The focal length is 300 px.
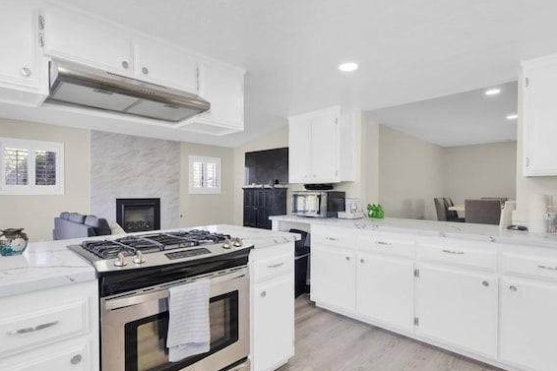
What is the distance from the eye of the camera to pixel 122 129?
5.12 m

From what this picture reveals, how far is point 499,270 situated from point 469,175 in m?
7.31

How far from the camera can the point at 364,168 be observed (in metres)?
3.70

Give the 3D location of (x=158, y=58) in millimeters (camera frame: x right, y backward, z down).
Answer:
(-791, -2018, -837)

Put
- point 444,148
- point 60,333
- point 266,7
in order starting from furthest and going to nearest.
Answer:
point 444,148 → point 266,7 → point 60,333

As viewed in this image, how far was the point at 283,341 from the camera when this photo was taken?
204cm

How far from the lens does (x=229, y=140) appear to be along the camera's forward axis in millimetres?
6170

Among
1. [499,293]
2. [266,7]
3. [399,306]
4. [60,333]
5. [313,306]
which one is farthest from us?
[313,306]

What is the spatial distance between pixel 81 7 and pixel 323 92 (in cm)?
214

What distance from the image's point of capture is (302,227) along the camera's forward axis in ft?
13.1

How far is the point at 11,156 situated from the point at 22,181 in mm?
367

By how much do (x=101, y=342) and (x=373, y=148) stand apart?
167 inches

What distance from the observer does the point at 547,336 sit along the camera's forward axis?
1.90m

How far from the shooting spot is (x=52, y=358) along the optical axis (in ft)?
3.76

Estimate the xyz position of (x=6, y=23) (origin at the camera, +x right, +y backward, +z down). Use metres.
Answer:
(-1.32, -1.47, -0.79)

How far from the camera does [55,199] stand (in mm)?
4622

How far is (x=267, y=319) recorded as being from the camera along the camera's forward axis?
192cm

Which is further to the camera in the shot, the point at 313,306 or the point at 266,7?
the point at 313,306

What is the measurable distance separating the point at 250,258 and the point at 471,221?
452 centimetres

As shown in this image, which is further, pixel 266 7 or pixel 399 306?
pixel 399 306

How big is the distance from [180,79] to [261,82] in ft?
3.23

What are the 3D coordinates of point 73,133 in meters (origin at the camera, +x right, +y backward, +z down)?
(-3.27, -4.82, -0.83)

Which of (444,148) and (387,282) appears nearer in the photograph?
(387,282)
